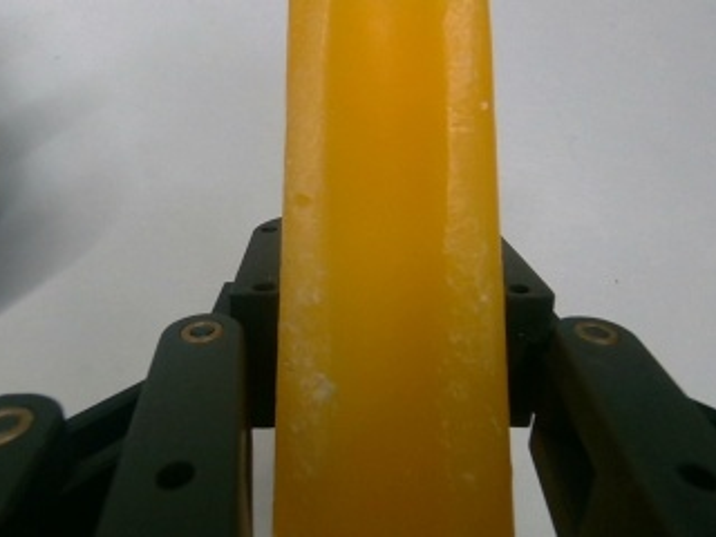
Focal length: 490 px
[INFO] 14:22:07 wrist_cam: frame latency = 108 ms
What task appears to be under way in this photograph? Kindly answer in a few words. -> Gripping a yellow-orange object.
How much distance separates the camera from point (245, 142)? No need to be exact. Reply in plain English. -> Maybe 194 millimetres.
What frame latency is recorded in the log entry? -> The recorded frame latency is 108 ms.
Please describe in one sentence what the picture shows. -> The picture shows a long, yellow-orange object with pale scuffs between the dark jaws of a gripper, against a plain, pale grey background.
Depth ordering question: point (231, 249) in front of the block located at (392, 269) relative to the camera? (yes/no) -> No
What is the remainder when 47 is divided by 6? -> The remainder is 5.
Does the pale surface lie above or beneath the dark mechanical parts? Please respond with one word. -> Beneath
